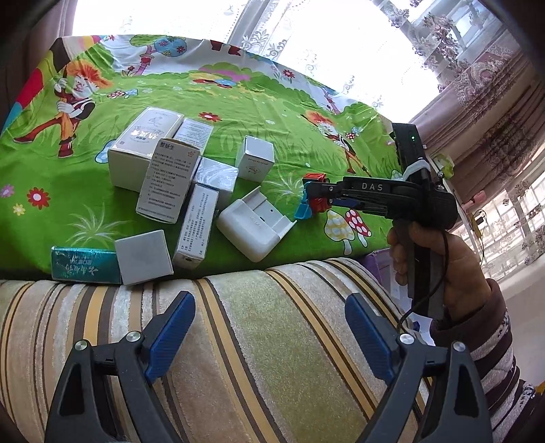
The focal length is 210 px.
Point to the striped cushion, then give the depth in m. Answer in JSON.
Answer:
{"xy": [273, 340], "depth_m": 0.126}

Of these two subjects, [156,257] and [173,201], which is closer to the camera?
[156,257]

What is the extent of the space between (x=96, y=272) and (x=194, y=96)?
365mm

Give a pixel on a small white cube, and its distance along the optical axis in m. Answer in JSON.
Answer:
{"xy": [142, 257], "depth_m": 0.132}

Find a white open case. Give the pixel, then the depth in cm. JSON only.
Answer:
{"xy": [253, 227], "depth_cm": 21.0}

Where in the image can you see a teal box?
(85, 263)

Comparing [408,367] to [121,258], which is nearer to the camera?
[408,367]

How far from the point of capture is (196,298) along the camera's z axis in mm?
144

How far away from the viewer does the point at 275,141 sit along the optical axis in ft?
1.140

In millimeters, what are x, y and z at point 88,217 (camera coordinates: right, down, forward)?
(-185, -19, 156)

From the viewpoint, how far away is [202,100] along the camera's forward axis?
12.94 inches

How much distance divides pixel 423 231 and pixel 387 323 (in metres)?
0.139

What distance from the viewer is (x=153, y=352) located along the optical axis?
0.063 metres

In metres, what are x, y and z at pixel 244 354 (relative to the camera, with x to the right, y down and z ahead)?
(-0.015, 0.073, 0.114)

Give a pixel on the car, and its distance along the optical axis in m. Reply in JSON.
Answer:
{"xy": [323, 204], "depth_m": 0.263}

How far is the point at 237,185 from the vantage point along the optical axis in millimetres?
262

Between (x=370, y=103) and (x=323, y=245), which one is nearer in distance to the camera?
(x=323, y=245)

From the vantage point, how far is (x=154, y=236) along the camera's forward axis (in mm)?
137

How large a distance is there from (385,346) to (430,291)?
159 millimetres

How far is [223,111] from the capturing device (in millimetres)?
335

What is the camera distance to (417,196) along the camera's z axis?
0.153 metres

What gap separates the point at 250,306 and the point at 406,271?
165 mm
